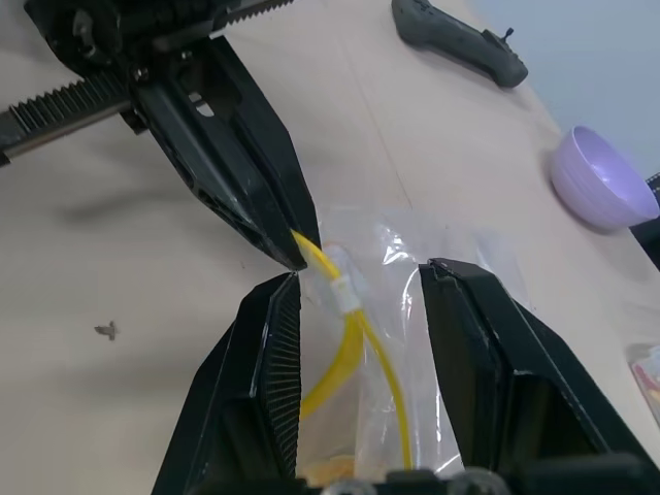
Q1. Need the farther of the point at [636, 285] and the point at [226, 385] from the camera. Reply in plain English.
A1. The point at [636, 285] is more distant.

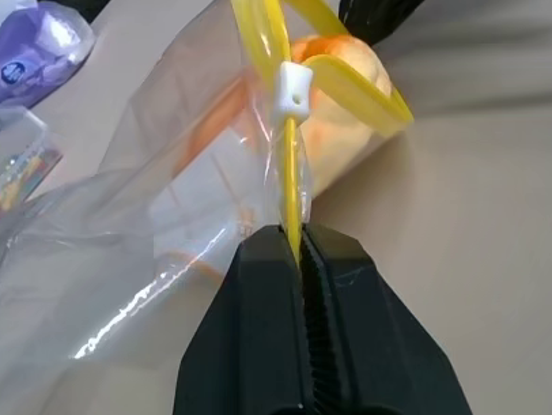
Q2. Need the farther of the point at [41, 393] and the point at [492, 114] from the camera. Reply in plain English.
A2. The point at [41, 393] is more distant.

